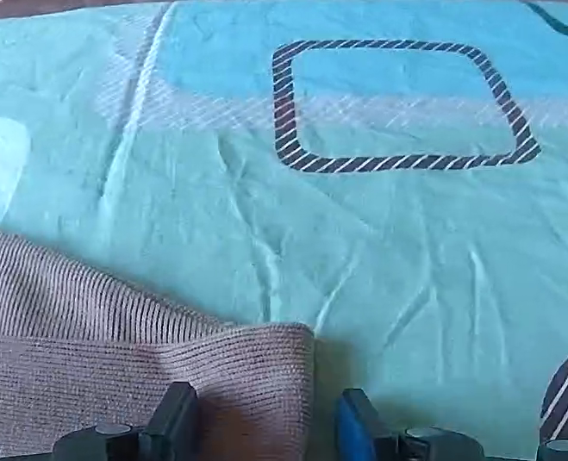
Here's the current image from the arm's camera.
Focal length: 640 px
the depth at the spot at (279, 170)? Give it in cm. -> 24.2 cm
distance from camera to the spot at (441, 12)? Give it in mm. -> 355 mm
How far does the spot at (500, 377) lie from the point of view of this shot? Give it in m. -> 0.172 m
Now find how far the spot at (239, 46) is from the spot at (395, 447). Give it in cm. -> 25.9 cm
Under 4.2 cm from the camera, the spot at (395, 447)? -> nope
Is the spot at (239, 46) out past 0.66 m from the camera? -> nope
